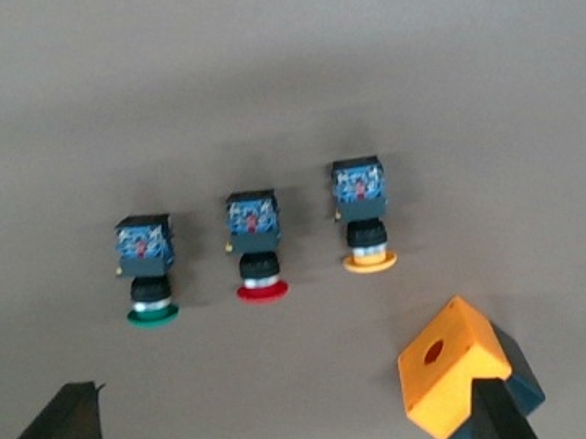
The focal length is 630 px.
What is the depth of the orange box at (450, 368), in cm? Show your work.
Real span ≈ 9.0 cm
Edge pixels: (407, 413), (492, 325)
Span in pixels = √((492 − 407)² + (413 − 325)²) = 122 px
Depth = focal length × real span ÷ span in pixels = 630 × 9.0 ÷ 122 = 46.5 cm
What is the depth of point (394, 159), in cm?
46.7
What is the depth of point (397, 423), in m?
0.519
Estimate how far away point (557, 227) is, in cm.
47.7
